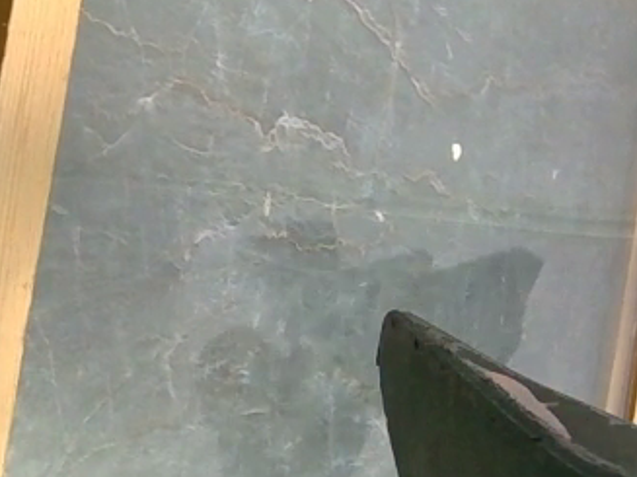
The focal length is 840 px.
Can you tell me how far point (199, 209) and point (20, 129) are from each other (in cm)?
7.1

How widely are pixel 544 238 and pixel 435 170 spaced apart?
11.3 centimetres

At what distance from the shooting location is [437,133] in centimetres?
30.7

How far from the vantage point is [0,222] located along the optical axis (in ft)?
0.46

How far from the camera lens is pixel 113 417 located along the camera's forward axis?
191 millimetres

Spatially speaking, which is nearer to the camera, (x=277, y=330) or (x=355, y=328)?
(x=277, y=330)

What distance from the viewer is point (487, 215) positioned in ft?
1.15

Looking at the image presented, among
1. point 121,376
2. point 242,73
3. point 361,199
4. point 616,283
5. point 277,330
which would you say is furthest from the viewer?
point 616,283

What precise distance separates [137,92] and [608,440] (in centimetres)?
12.6

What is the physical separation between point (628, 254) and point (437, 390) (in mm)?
412

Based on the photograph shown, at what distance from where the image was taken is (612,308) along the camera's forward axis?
0.50 meters

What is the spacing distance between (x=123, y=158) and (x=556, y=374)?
1.010ft

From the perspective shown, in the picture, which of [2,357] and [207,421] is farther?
[207,421]

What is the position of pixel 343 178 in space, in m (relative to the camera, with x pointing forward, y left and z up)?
(0.261, -0.006, 0.018)

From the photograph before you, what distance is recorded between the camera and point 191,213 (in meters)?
0.21

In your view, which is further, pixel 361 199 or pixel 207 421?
pixel 361 199

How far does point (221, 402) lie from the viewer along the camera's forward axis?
8.82 inches

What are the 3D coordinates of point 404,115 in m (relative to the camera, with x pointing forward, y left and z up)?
(0.287, -0.026, 0.040)

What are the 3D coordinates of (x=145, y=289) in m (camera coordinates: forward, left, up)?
(0.195, 0.041, -0.012)

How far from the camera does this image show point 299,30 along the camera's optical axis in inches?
9.20

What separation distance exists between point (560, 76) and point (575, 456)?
12.81 inches

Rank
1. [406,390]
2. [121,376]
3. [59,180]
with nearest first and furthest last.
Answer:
1. [406,390]
2. [59,180]
3. [121,376]

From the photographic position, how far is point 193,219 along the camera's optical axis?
20.7 cm
